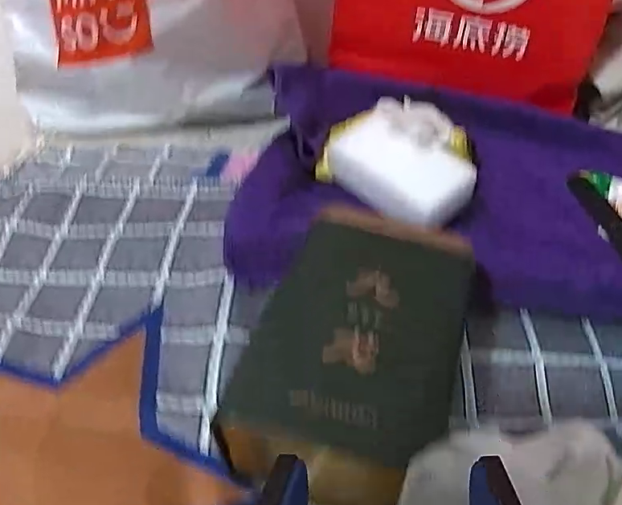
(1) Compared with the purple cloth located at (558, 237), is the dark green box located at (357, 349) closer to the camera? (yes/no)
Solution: yes
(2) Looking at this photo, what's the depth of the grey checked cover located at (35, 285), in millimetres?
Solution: Around 272 mm.
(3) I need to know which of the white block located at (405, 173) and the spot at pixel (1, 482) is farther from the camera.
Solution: The white block located at (405, 173) lies farther out.
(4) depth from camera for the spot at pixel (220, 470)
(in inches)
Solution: That's 7.8 in.
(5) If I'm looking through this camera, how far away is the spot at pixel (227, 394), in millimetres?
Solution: Maybe 161 mm.
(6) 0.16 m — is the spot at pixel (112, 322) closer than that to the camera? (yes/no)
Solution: no
